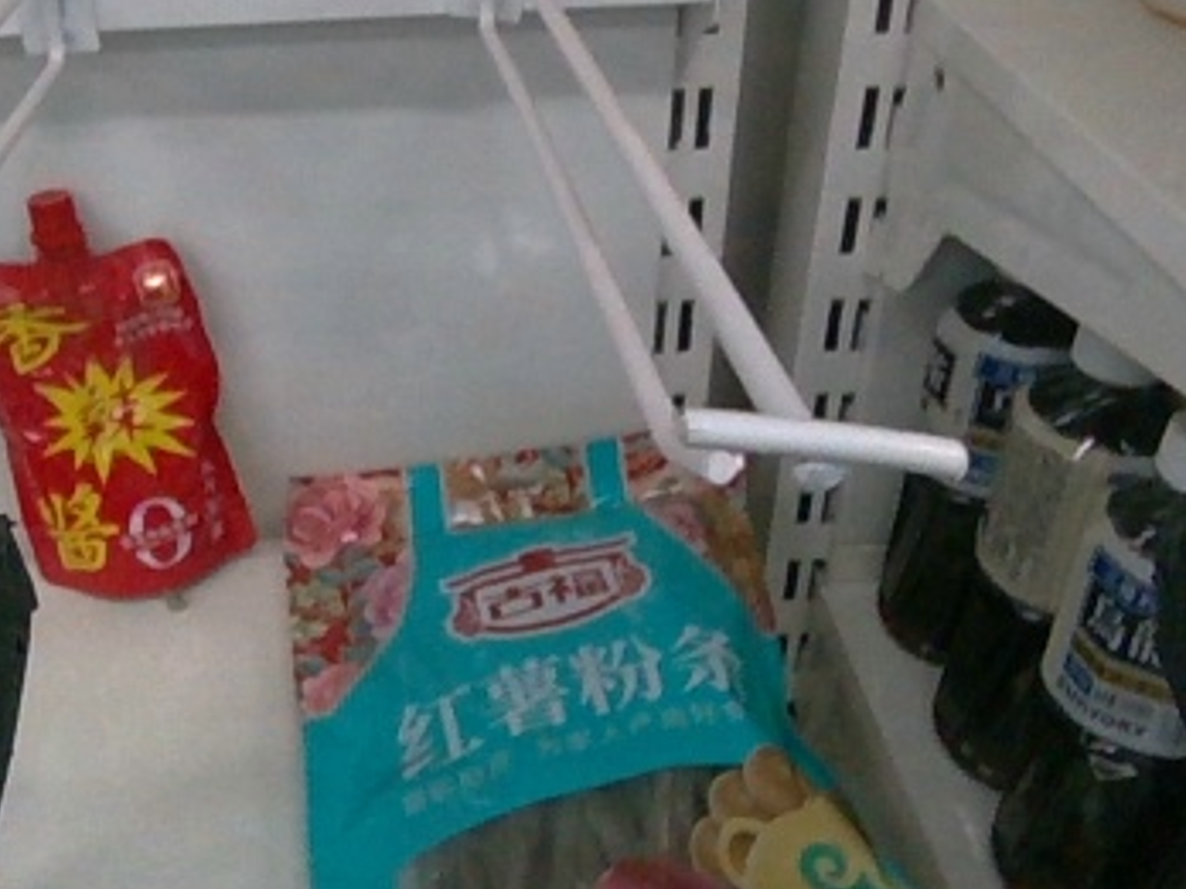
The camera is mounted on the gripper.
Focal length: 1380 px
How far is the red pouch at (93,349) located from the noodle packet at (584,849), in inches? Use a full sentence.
The red pouch at (93,349) and the noodle packet at (584,849) sit about 10.2 in from each other.
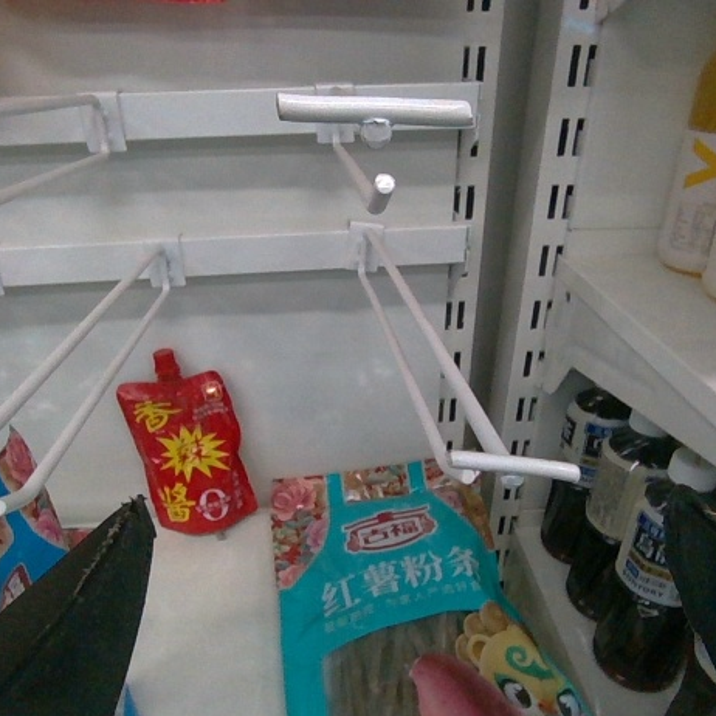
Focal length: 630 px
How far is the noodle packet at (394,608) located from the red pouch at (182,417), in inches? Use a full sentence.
The noodle packet at (394,608) and the red pouch at (182,417) sit about 9.2 in from each other.
